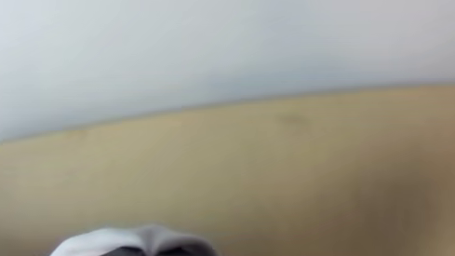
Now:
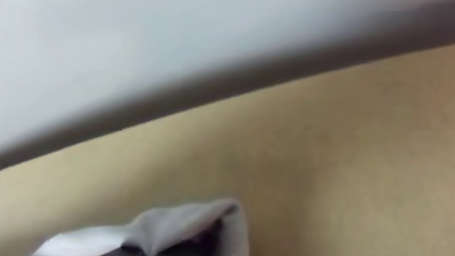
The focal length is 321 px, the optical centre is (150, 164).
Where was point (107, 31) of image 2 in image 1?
[240, 61]
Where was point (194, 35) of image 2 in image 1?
[270, 74]
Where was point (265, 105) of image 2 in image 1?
[294, 102]
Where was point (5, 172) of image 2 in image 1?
[159, 117]
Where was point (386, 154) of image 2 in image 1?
[339, 118]
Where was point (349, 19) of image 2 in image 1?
[334, 80]
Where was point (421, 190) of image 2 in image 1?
[354, 129]
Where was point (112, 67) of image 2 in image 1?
[234, 79]
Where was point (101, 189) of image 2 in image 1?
[220, 123]
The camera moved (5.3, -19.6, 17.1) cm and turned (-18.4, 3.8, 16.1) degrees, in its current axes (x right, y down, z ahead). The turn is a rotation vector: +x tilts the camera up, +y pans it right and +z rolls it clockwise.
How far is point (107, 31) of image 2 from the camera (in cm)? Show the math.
Match in image 1: (240, 61)
Lens distortion: too large to triangulate
Depth ≈ 14.1 cm
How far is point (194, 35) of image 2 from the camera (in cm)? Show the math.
Match in image 1: (270, 74)
Lens distortion: too large to triangulate
Depth ≈ 15.0 cm
